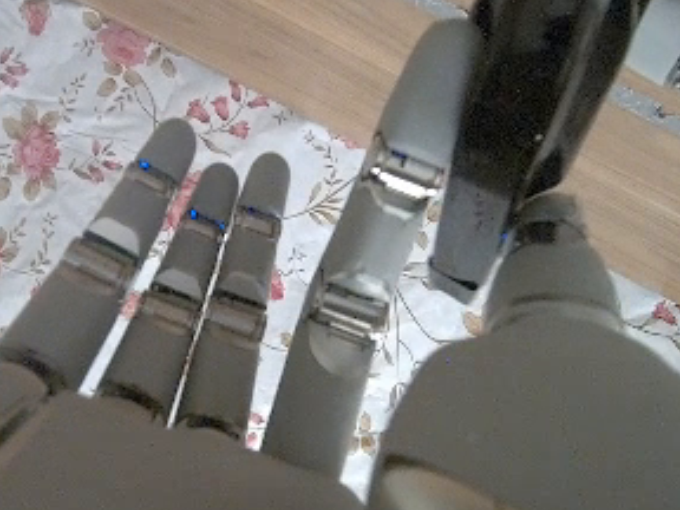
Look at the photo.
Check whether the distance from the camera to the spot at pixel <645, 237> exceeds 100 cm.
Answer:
no
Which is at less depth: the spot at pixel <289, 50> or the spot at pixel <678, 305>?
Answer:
the spot at pixel <289, 50>
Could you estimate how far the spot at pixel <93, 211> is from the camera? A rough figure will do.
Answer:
58 cm
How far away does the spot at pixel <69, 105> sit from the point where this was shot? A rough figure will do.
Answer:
59 cm
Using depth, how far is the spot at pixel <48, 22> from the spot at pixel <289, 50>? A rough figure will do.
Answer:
31 cm
